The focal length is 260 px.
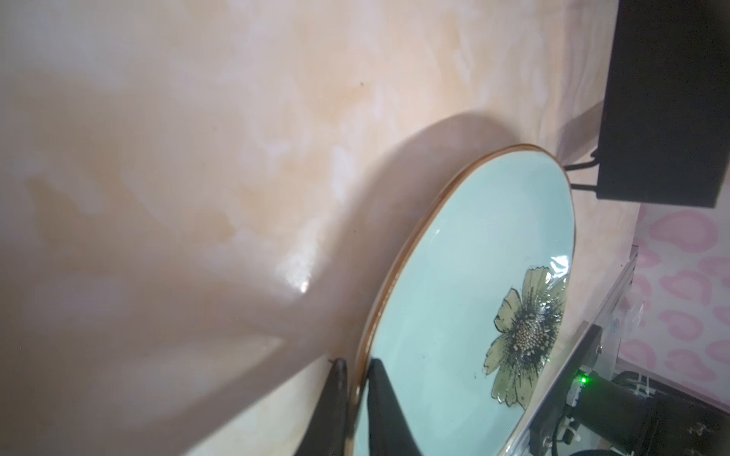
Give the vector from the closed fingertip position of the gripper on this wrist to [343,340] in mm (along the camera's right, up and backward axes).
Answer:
(-4, 6, -15)

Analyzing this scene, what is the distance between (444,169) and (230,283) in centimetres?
10.0

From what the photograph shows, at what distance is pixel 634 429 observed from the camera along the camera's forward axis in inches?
11.09

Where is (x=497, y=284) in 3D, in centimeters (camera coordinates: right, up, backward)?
(8.7, -3.3, -15.7)

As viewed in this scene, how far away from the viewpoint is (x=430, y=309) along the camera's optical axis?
4.87 inches

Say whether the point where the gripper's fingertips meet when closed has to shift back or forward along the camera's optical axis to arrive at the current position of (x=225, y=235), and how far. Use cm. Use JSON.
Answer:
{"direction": "back", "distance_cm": 1.9}

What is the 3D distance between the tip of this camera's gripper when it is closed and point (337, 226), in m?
0.05

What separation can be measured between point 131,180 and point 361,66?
0.244ft

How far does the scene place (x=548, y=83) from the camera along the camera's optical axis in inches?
6.45

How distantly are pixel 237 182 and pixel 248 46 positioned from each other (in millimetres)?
34

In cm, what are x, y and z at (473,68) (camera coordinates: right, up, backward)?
(5.6, 7.0, -12.0)

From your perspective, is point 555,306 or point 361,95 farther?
point 555,306

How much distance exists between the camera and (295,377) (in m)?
0.10

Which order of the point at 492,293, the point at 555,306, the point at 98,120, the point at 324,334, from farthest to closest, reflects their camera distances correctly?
the point at 555,306
the point at 492,293
the point at 324,334
the point at 98,120

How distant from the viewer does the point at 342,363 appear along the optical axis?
89 mm

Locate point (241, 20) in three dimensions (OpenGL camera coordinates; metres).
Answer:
(-0.030, 0.051, -0.067)

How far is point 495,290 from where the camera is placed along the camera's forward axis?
158 millimetres

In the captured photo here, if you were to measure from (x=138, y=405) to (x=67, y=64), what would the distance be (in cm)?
8.0

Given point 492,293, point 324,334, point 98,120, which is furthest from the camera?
point 492,293

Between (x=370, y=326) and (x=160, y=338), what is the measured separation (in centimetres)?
6.3

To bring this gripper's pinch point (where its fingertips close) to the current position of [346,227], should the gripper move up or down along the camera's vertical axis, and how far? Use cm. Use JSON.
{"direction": "up", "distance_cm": 5.1}

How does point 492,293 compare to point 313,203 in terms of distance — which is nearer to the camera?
point 313,203

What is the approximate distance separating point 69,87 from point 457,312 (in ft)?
0.52

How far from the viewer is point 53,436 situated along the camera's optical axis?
0.205 ft

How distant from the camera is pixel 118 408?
0.07m

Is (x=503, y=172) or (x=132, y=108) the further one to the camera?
(x=503, y=172)

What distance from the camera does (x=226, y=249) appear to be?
7.6 centimetres
